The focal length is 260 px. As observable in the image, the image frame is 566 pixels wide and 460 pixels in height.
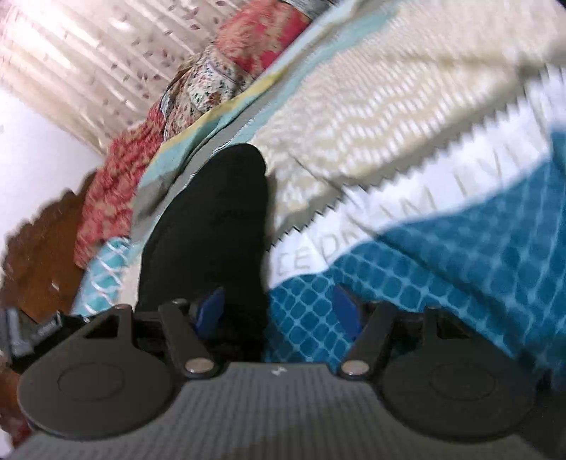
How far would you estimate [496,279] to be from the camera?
0.08 m

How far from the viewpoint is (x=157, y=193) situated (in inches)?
32.69

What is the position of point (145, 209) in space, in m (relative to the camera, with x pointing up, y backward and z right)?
(0.064, -0.870, -0.470)

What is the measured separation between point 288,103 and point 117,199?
0.92 m

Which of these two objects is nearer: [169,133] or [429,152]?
[429,152]

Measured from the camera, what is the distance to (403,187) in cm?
14.4

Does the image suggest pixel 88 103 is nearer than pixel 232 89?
No

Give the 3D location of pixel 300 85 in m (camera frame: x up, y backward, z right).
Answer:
(0.218, -0.366, 0.037)

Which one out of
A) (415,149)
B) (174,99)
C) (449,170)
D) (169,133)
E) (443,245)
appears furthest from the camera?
(174,99)

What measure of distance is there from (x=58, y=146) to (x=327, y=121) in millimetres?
1789

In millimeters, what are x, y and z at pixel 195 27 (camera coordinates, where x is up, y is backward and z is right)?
(984, -985, -397)

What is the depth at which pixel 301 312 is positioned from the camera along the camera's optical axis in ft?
0.53

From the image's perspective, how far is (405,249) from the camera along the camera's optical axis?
0.12m

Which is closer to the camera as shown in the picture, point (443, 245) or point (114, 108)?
point (443, 245)

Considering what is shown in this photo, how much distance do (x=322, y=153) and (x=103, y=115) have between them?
5.343 feet

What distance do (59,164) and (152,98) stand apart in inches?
29.10

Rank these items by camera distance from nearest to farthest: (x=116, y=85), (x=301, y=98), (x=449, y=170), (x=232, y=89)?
(x=449, y=170) < (x=301, y=98) < (x=232, y=89) < (x=116, y=85)

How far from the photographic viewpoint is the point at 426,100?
156 millimetres

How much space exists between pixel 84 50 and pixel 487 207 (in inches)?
69.67

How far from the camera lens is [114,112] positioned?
1.26m

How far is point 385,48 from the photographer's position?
23.5 cm

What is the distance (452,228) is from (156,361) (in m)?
0.13

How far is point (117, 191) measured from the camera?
100.3 centimetres
